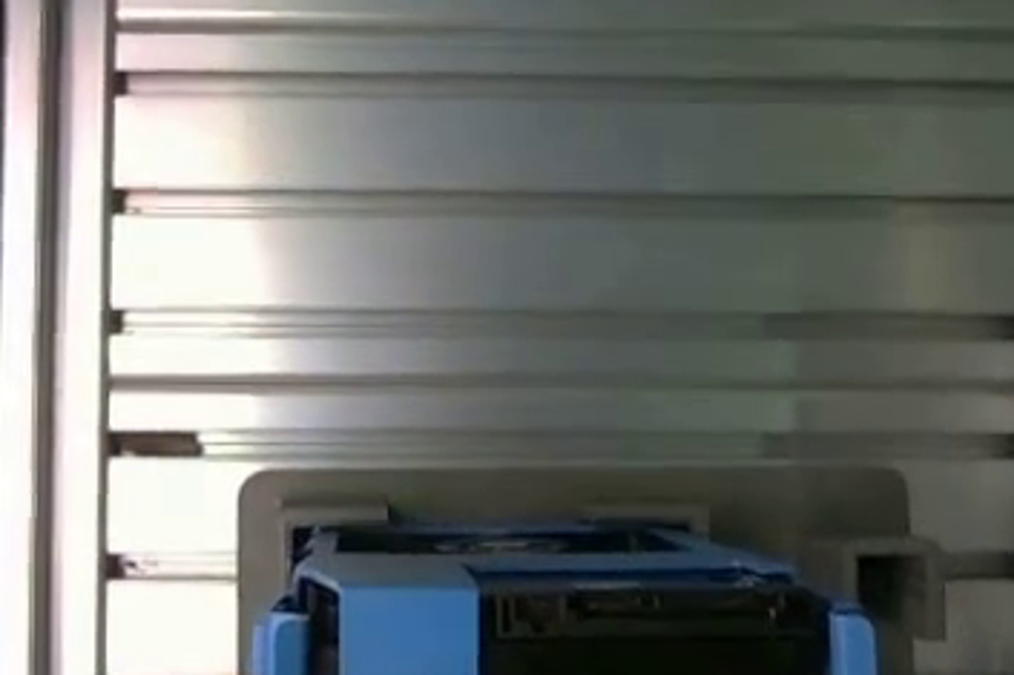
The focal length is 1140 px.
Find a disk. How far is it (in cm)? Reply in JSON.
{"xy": [575, 636], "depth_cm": 21.6}
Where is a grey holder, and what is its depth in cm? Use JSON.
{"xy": [575, 504], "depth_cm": 36.6}
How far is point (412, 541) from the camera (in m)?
0.309
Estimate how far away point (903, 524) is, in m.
0.369
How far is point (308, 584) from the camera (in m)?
0.230
